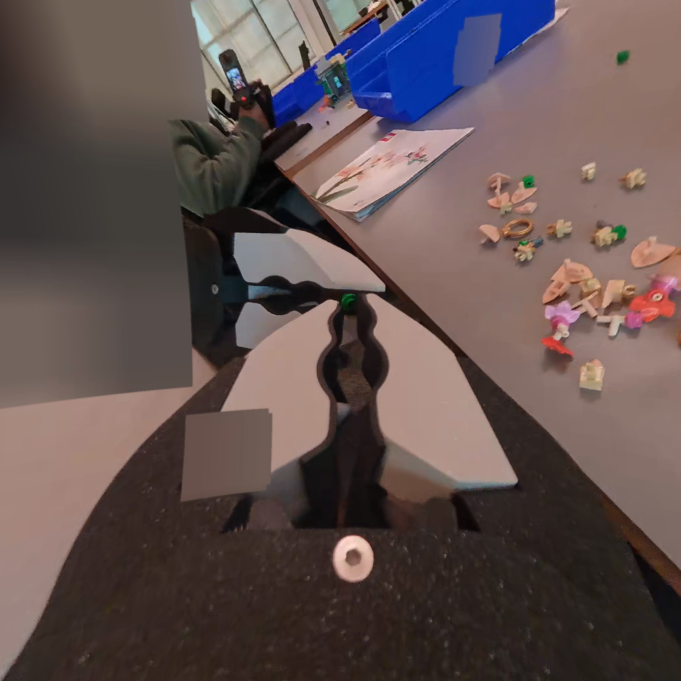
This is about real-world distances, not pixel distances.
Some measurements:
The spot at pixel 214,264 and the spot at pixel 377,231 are 20 centimeters apart.
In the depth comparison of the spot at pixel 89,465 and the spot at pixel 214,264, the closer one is the spot at pixel 89,465.
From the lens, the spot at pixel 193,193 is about 86 centimeters away.
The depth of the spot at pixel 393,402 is 8 centimeters.
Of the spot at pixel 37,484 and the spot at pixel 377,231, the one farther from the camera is the spot at pixel 377,231.
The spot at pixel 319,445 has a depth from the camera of 7 centimeters.
